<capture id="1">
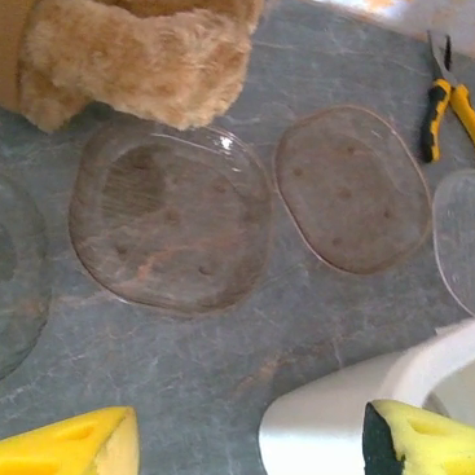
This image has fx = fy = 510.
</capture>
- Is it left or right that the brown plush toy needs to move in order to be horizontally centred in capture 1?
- Right.
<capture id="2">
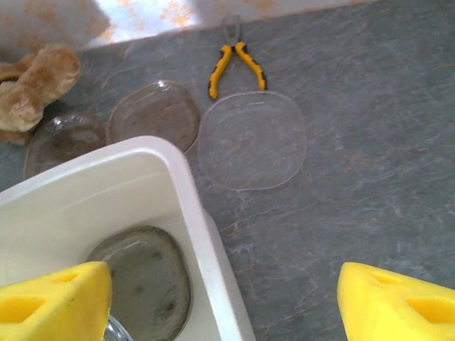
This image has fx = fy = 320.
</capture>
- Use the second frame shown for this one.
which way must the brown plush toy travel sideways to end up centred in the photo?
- Right.
